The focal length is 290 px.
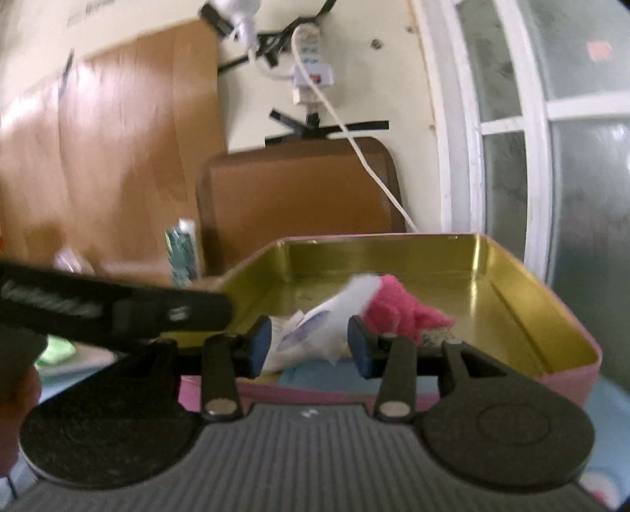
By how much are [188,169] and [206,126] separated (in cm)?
8.7

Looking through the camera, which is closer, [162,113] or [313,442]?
[313,442]

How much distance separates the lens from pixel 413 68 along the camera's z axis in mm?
479

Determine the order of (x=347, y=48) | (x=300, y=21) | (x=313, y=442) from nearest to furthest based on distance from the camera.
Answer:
(x=313, y=442)
(x=300, y=21)
(x=347, y=48)

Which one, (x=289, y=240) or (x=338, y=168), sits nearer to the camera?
(x=289, y=240)

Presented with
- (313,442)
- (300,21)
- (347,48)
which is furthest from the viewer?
(347,48)

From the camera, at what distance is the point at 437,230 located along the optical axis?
0.556m

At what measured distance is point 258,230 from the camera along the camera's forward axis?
51.0 cm

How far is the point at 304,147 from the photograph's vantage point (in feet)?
1.607

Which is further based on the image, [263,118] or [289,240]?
[263,118]

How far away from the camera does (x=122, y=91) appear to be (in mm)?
434

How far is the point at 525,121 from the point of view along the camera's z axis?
0.268 m

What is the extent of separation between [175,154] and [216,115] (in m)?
0.106

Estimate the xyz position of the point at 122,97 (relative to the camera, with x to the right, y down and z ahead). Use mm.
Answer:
(-372, -312, 438)

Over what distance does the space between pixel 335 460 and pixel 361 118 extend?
1.808ft

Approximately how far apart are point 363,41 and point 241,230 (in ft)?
1.460

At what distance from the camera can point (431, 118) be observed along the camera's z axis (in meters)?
0.506

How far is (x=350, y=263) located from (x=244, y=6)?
1.487 ft

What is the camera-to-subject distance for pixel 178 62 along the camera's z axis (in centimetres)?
43.0

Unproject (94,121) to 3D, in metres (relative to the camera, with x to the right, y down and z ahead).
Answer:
(-0.447, -0.277, 0.447)

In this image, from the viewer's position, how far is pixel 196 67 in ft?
1.427

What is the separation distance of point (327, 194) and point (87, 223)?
0.517 m

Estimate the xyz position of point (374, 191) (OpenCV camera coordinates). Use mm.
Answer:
(117, -112, 506)
